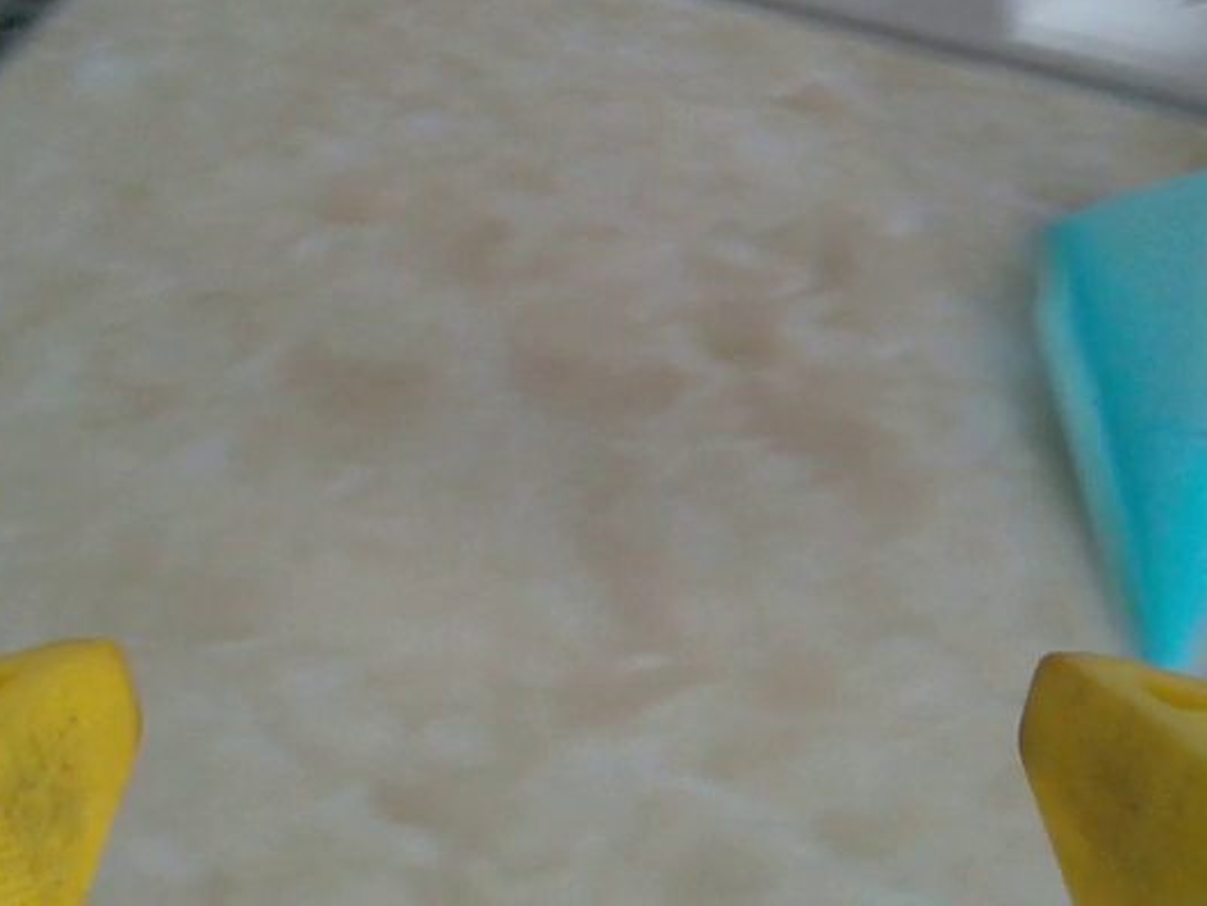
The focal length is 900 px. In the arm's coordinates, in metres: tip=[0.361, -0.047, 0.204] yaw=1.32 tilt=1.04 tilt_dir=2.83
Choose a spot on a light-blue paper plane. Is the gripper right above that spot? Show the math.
Light-blue paper plane: at (1187, 426)
Where the gripper would land: (503, 858)
Gap right in the image ≈ 0.230 m
Gap up in the image ≈ 0.132 m
Image right, in the arm's axes = (cos(yaw), sin(yaw)) = (cos(1.32), sin(1.32)) = (0.248, 0.969)
Image up, in the arm's axes = (-sin(yaw), cos(yaw)) = (-0.969, 0.248)
Move = gap right × image right + gap up × image up = 0.230 × (0.248, 0.969) + 0.132 × (-0.969, 0.248) = (-0.071, 0.256) m
Goal = tip + move = (0.361, -0.047) + (-0.071, 0.256) = (0.290, 0.209) m
Length of the move = √((-0.071)² + 0.256²) = 0.266 m
Lined up (within 0.02 m)? 0.266 ≥ 0.02, so no
